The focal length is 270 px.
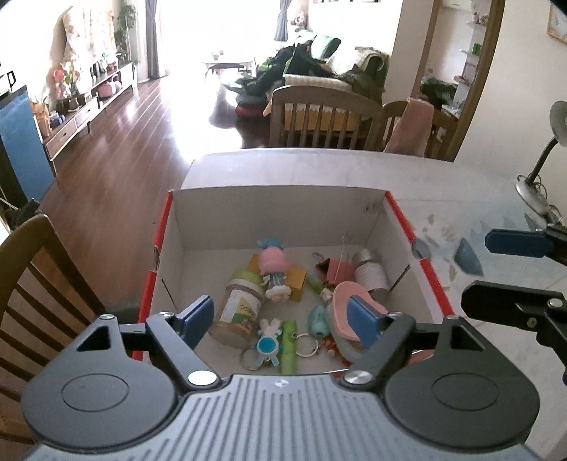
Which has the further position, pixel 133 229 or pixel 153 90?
pixel 153 90

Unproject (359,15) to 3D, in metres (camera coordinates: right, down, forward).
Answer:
(0.766, -2.177, 1.843)

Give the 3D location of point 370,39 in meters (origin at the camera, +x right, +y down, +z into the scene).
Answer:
(0.801, -1.772, 1.795)

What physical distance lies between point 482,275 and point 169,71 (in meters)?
4.88

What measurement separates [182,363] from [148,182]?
1.88m

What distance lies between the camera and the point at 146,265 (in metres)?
1.24

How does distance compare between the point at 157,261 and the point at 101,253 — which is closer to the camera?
the point at 157,261

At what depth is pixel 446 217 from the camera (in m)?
0.47

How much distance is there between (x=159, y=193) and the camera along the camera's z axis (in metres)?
1.61

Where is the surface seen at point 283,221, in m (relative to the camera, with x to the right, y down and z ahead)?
(0.003, -0.021, 0.343)

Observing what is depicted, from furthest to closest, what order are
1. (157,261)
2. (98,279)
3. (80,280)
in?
(98,279) > (80,280) > (157,261)

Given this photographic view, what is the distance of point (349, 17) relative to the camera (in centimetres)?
203.6

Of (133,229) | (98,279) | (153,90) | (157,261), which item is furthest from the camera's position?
(153,90)

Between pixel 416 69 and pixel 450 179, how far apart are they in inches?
69.68

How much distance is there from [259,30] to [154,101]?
7.098ft

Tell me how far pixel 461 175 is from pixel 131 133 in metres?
2.60

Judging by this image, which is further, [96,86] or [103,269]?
[96,86]

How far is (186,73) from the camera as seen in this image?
3656 mm

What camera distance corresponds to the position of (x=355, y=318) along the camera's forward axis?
13.5 cm

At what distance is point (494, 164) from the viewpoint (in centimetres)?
94.7

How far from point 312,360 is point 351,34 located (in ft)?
9.69

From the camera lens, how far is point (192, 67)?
3.63 m

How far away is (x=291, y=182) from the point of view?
48.8 centimetres
